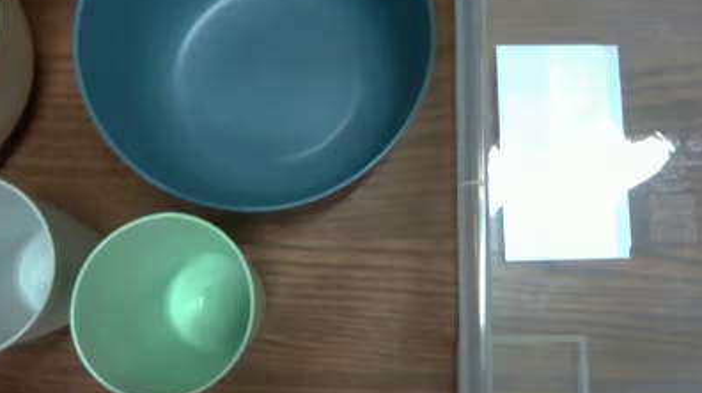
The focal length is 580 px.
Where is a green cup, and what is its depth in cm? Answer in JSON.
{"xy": [169, 298], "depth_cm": 31.3}
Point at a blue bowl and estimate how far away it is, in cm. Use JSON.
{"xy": [256, 41], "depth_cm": 33.1}
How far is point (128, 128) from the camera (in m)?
0.280
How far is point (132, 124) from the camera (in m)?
0.285
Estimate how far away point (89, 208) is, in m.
0.323
